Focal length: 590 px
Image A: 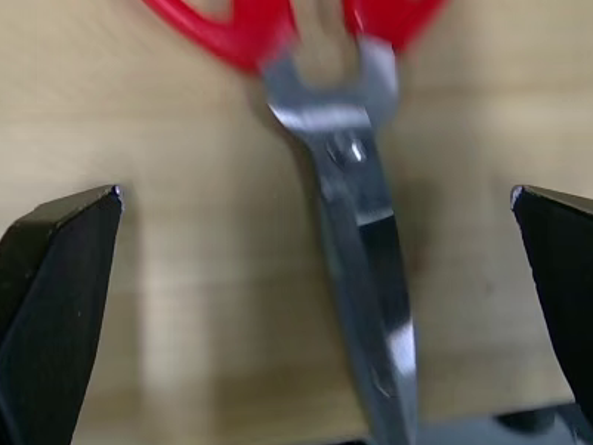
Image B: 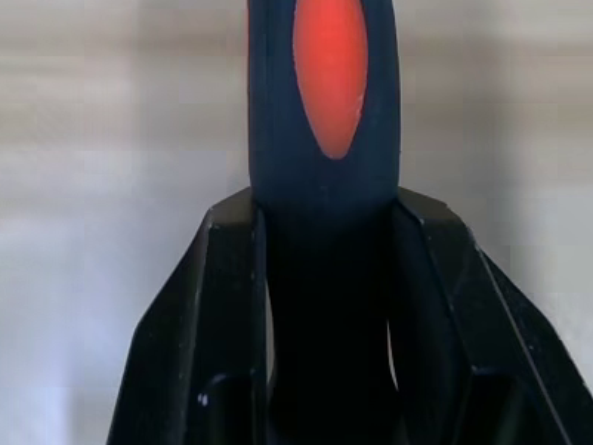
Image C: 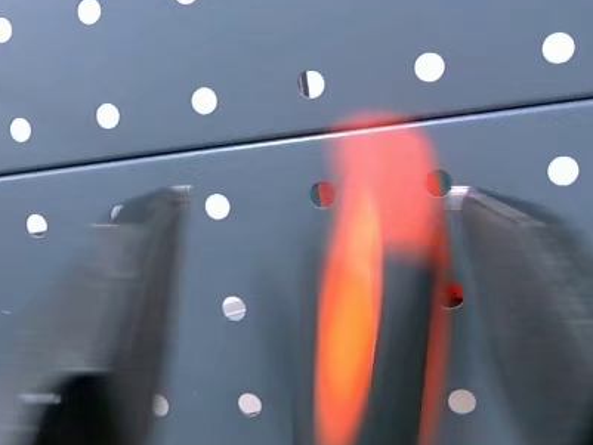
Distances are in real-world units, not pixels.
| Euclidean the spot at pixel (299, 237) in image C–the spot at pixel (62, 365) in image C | 3.5 inches |
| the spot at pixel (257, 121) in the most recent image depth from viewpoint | 5.7 inches |
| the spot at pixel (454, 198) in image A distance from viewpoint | 4.8 inches |
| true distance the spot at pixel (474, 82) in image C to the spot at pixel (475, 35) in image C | 0.4 inches |
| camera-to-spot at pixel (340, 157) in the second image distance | 3.3 inches |
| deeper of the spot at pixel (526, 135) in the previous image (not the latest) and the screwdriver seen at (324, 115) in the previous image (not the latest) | the spot at pixel (526, 135) in the previous image (not the latest) |
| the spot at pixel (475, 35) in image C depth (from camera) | 5.1 inches |
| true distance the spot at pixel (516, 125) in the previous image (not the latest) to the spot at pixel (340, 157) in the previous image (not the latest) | 2.4 inches |
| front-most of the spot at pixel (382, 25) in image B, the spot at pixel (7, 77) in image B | the spot at pixel (382, 25) in image B |
